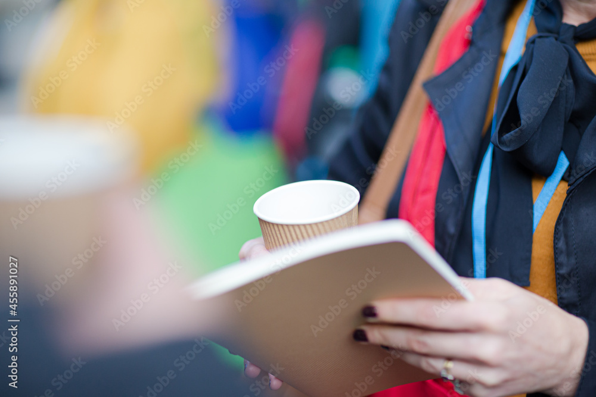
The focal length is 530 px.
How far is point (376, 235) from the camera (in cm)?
28.9
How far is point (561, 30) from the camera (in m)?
0.494
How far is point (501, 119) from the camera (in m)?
0.479
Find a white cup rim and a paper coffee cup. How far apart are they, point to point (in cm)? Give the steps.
White cup rim: pixel (309, 219), depth ~ 36.6 cm
Paper coffee cup: pixel (306, 211), depth ~ 42.8 cm
Gap in the image plane ~ 0.4 cm
Depth gap = 42.8 - 36.6 = 6.2 cm
Straight-line distance = sqrt(gap in the image plane**2 + depth gap**2) = sqrt(0.4**2 + 6.2**2) = 6.2 cm
